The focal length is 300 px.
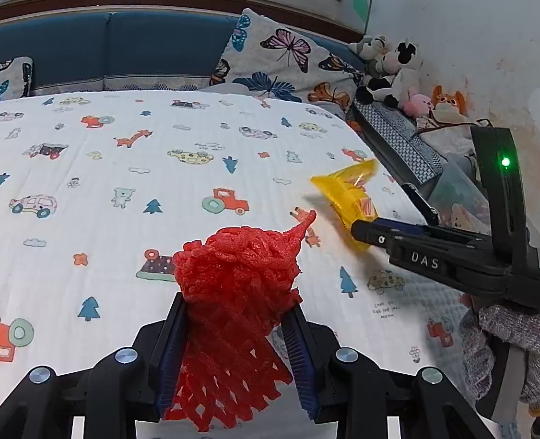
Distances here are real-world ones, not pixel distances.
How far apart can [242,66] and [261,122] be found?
0.713 meters

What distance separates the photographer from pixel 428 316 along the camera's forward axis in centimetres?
25.3

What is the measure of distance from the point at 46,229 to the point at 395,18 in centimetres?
166.9

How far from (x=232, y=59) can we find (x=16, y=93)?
0.838 metres

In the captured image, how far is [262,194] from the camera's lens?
0.304 metres

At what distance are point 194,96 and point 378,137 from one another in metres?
0.945

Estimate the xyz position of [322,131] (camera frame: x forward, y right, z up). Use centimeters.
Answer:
(46.4, 8.7, 14.3)

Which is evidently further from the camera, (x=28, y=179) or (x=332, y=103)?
(x=332, y=103)

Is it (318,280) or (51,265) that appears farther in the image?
(318,280)

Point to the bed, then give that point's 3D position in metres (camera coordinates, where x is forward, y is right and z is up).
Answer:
[42,198], at (0.214, -0.209, 0.021)

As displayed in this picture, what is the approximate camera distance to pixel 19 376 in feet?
0.378

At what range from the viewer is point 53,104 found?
326 mm

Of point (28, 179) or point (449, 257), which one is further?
point (28, 179)

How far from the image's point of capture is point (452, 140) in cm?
91.9

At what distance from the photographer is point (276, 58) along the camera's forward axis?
1.003 m

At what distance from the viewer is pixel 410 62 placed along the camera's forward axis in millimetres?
1060

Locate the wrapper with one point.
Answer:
(349,193)

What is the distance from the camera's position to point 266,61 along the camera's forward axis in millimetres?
997

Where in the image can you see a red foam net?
(237, 284)

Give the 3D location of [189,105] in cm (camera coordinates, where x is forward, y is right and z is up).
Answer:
(40.5, -11.6, 17.0)
